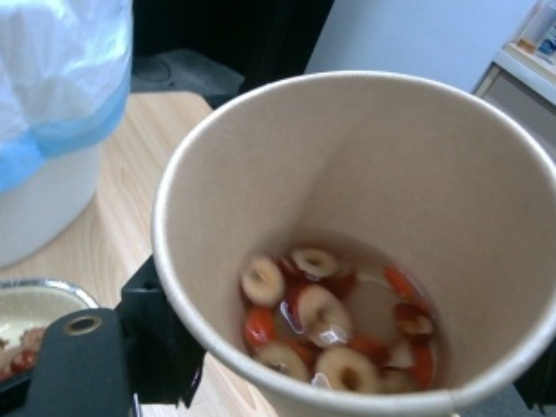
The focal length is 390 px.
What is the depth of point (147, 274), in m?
0.076
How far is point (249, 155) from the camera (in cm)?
9.8
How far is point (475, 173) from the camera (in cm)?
9.2
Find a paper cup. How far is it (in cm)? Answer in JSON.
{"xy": [433, 171], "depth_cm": 10.5}
